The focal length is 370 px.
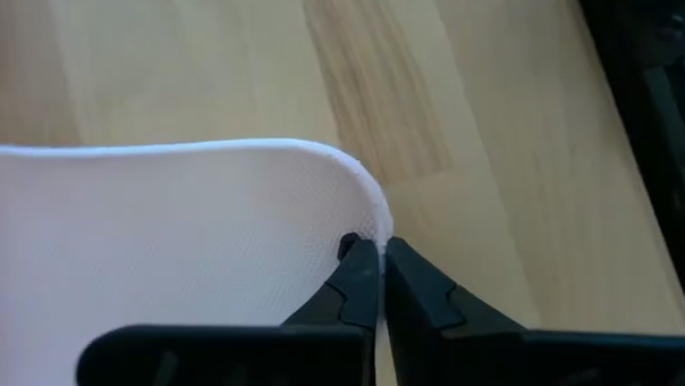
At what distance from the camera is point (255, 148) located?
0.13 meters

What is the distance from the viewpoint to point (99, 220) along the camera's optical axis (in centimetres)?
13.3

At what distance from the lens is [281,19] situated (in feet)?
0.42

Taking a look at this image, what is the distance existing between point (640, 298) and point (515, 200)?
4.6cm

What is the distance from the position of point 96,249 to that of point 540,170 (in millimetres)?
154

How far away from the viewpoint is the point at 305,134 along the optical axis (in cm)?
12.5

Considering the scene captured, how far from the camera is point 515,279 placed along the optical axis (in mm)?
114

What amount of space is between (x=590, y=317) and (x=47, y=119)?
0.20m

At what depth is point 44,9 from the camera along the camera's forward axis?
5.50 inches

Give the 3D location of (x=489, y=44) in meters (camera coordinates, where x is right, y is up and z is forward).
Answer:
(0.048, 0.048, 0.119)

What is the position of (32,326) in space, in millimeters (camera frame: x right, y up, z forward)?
(-113, -49, 133)

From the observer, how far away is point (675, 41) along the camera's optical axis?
114mm

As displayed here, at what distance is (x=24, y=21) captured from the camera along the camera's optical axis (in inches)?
5.52

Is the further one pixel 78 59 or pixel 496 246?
pixel 78 59

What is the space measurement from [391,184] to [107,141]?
104 millimetres

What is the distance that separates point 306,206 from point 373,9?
7.0 centimetres

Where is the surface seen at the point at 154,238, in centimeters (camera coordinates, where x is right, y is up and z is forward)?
(-6.6, -1.6, 13.0)

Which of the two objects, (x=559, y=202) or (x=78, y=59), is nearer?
(x=559, y=202)

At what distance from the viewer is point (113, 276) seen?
0.13 m

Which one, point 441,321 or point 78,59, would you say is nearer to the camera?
point 441,321

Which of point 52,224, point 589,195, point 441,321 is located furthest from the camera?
point 52,224

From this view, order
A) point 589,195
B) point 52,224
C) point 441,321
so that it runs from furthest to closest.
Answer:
point 52,224 > point 589,195 > point 441,321
